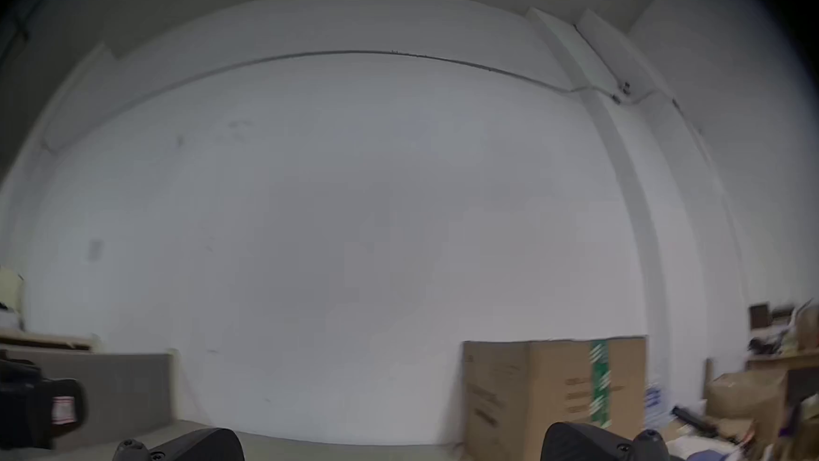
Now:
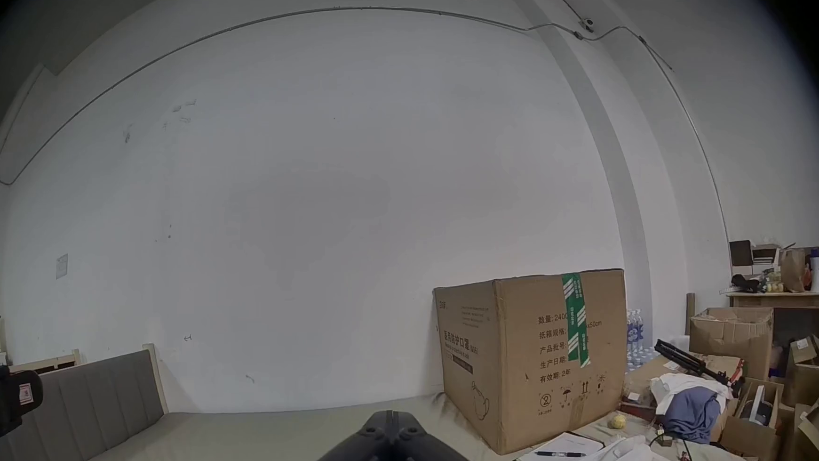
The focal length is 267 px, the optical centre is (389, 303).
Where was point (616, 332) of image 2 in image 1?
[636, 397]
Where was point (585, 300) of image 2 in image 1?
[610, 365]
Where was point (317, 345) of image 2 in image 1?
[343, 382]
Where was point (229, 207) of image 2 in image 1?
[275, 233]
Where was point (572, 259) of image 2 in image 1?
[597, 323]
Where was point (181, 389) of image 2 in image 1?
[195, 397]
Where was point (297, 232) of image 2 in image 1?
[339, 269]
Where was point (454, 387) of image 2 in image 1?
[474, 439]
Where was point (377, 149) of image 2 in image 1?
[424, 199]
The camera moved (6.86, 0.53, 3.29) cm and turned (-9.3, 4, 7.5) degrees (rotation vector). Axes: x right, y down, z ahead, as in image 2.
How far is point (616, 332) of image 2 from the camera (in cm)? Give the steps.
Match in image 1: (636, 397)
Lens distortion: too large to triangulate
Estimated depth ≈ 66.4 cm
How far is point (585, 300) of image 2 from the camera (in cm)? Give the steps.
Match in image 1: (610, 365)
Lens distortion: too large to triangulate
Estimated depth ≈ 65.2 cm
